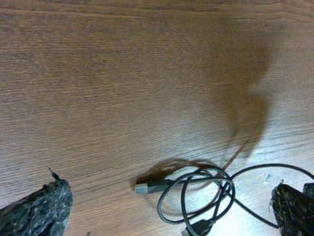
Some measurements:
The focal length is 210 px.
Which one is closer up, the spot at pixel (191,120) or the spot at pixel (10,29)?
=> the spot at pixel (10,29)
Which one is closer up, the spot at pixel (272,167) or the silver-tipped plug at (141,189)?
=> the silver-tipped plug at (141,189)
Which one is closer up, the spot at pixel (229,28) or the spot at pixel (63,206)?
=> the spot at pixel (63,206)
What's the 3D distance the spot at pixel (272,167) to the silver-tipped plug at (141,189) in cm? Write numbers in words.
=> nineteen centimetres
Judge whether the spot at pixel (184,79) lies more than 36 centimetres away from the camera. True or false?
=> false
